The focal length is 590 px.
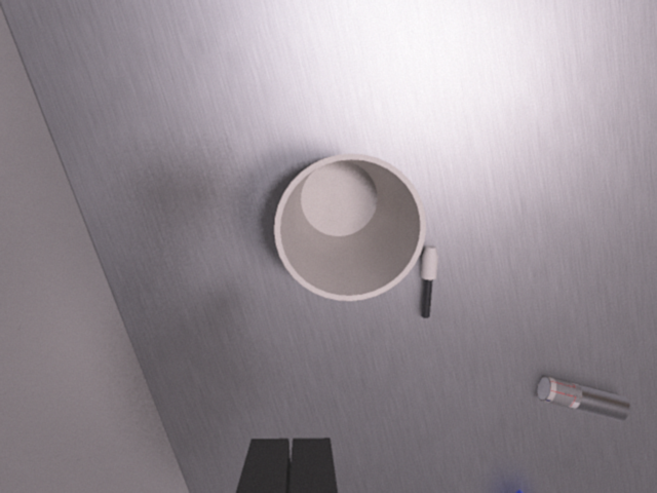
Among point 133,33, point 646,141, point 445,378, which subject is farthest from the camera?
point 445,378

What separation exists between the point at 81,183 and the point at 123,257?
0.055 m

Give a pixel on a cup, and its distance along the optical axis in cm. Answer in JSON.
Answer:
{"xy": [350, 227], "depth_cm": 39.3}

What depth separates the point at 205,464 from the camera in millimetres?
443

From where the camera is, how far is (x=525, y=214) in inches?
15.83

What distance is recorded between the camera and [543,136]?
38.8cm

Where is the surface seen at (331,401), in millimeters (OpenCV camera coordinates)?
(2, 114, 434)

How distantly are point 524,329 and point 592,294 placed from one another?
0.055m

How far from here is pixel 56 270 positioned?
1.312 meters

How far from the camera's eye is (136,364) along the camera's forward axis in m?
1.387

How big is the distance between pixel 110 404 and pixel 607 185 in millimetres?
1309

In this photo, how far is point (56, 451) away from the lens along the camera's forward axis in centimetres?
144.1

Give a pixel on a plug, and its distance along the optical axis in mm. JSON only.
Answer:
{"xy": [428, 277], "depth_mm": 400}

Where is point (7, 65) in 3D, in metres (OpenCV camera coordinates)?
(-0.647, -0.366, 1.185)

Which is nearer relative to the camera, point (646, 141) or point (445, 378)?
point (646, 141)

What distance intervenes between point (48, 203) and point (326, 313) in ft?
3.462

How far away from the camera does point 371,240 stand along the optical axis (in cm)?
37.2

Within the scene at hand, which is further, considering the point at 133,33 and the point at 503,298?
the point at 503,298

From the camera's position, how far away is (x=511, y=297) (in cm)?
41.9

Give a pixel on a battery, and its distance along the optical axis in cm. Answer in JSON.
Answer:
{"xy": [583, 399], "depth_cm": 42.6}
